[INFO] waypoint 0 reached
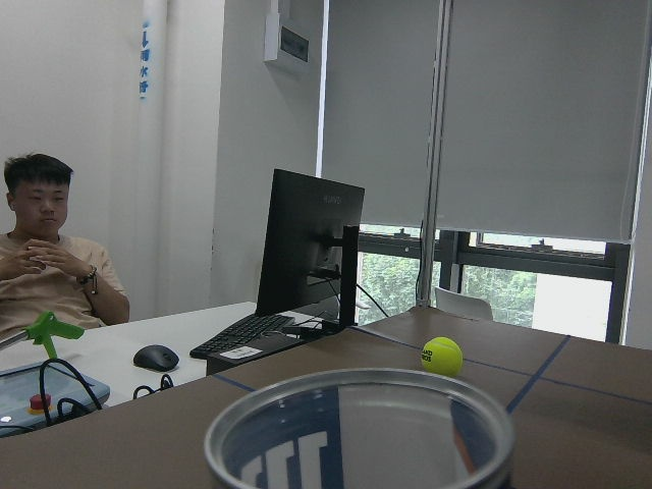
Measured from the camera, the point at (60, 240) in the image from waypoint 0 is 168 cm away.
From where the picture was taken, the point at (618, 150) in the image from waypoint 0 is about 218 cm away.
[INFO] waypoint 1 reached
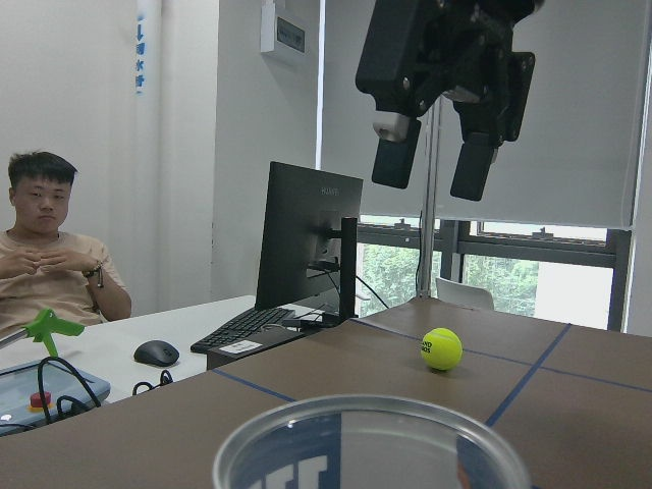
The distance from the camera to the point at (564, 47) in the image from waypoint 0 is 228 cm.
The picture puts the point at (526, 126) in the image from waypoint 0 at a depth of 238 cm.
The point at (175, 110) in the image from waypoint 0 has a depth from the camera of 243 cm.
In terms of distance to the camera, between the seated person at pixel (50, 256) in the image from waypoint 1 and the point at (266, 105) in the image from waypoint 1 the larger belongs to the point at (266, 105) in the image from waypoint 1.
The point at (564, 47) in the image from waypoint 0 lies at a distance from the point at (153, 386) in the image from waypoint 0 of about 237 cm.
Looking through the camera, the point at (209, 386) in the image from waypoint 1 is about 67 cm away.
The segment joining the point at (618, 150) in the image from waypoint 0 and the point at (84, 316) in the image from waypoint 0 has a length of 234 cm.
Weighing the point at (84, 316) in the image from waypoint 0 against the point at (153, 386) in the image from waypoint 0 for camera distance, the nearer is the point at (153, 386) in the image from waypoint 0.
